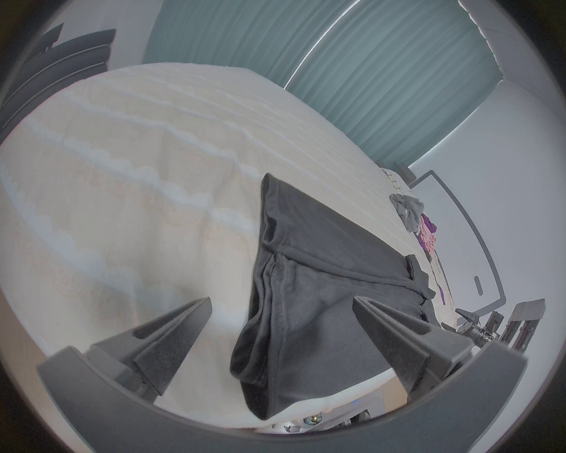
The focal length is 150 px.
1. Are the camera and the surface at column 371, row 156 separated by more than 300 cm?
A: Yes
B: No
B: No
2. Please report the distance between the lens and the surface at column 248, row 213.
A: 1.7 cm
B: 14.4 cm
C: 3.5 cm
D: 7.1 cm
B: 14.4 cm
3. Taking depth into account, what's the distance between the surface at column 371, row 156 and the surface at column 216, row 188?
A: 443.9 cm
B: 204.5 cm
B: 204.5 cm
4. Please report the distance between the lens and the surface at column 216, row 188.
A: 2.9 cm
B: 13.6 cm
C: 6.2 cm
B: 13.6 cm
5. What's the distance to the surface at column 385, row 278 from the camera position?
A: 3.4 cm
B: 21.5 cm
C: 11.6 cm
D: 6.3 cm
B: 21.5 cm
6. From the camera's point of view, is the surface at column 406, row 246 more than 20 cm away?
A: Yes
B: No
A: Yes
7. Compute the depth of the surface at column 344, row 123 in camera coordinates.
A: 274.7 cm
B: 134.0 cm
B: 134.0 cm
